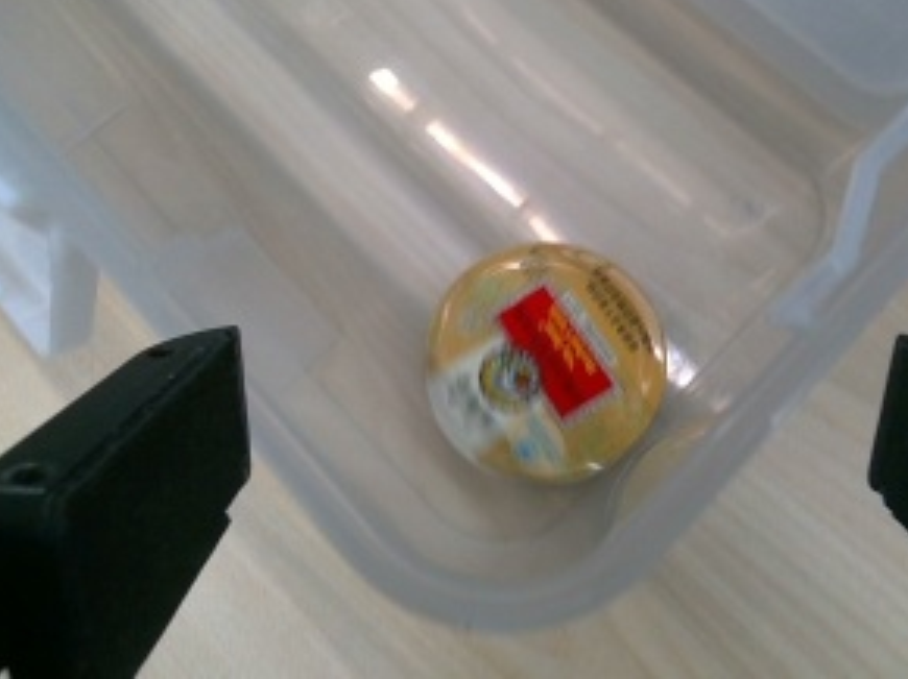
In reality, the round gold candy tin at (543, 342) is 6.6 cm wide.
